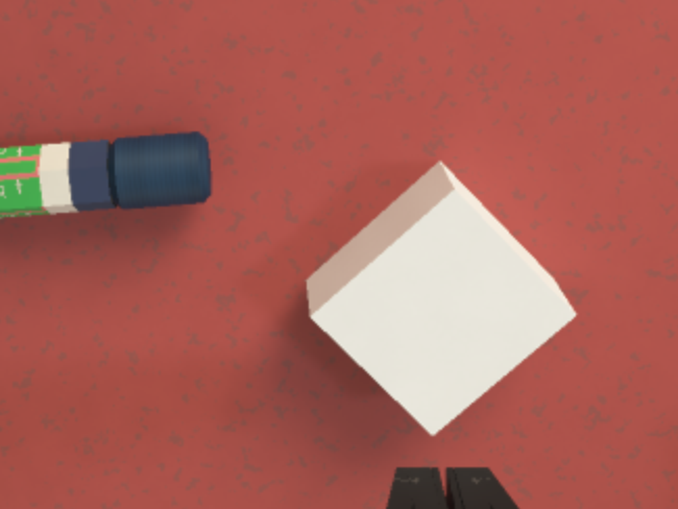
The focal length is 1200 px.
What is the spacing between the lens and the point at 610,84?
0.502 ft

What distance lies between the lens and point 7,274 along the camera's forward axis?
15.7cm

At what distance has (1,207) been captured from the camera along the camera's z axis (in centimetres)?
14.4

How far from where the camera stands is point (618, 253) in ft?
0.529

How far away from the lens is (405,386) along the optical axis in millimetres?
153

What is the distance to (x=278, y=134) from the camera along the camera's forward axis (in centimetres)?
15.2

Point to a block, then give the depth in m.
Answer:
(437,299), 0.149 m
